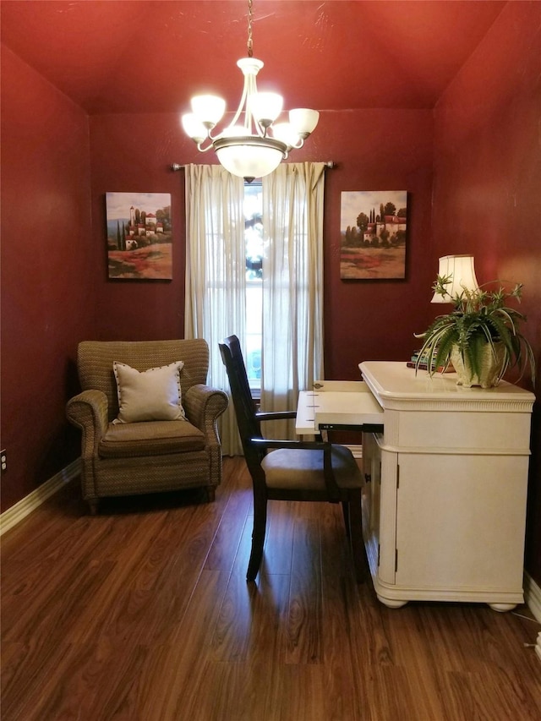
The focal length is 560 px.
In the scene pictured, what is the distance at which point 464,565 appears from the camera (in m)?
2.24

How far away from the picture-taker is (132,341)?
13.2ft

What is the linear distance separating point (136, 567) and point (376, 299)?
255cm

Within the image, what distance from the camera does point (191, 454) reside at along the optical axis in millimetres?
3357

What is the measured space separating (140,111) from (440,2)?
7.09ft

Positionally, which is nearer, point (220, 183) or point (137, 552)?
point (137, 552)

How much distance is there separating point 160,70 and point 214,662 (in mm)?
3530

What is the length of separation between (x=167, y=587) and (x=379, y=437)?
1.12 meters

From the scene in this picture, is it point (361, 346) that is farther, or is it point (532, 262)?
point (361, 346)

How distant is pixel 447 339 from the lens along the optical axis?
228 cm

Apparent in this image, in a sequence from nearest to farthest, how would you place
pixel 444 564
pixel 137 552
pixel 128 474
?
pixel 444 564, pixel 137 552, pixel 128 474

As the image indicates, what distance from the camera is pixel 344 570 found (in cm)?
258

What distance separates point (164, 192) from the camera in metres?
4.17

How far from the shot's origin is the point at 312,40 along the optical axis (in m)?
3.55

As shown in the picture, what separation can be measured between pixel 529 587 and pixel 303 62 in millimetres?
3306

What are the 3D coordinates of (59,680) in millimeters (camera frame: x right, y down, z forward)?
(-695, 1056, 1854)

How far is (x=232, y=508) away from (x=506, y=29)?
288 centimetres

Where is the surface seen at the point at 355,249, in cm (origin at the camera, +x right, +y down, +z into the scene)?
(63, -82, 414)

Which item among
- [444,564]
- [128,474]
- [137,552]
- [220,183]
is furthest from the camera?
[220,183]

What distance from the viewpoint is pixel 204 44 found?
3.58 metres

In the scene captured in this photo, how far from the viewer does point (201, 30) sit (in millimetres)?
3486

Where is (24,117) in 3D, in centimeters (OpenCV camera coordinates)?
(-140, -138, 319)
